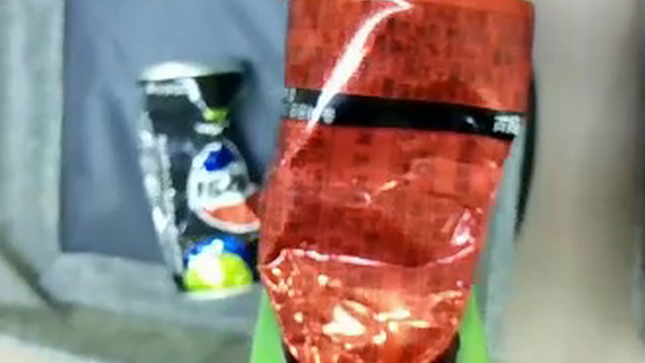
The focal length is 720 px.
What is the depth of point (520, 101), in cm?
13.6
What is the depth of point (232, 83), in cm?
33.0
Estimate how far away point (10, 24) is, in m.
0.381
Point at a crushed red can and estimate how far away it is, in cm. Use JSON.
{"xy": [408, 67], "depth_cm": 13.0}
